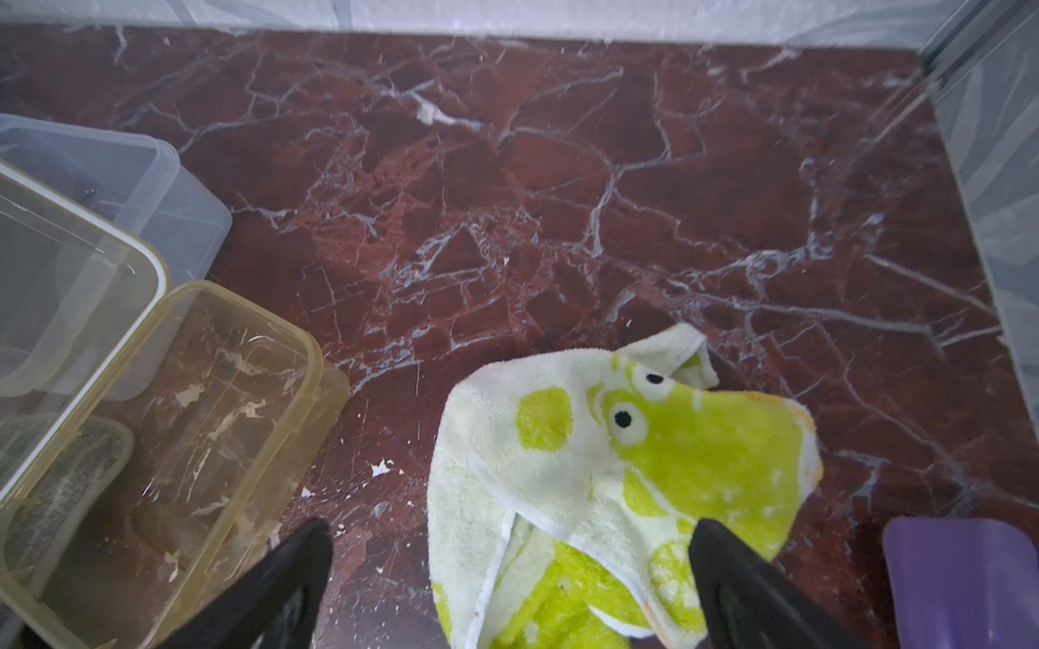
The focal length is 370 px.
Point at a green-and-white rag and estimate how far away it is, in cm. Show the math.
Position in the image: (590, 451)
Opposite edges: (428, 486), (814, 486)
Size in the image = 814 − 428 = 386 px
Real size ≈ 20.2 cm
Depth = focal length × real size ÷ size in the image = 370 × 20.2 ÷ 386 = 19.4 cm
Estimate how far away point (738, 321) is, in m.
0.260
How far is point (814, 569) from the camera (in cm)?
20.9
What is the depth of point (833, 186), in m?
0.292
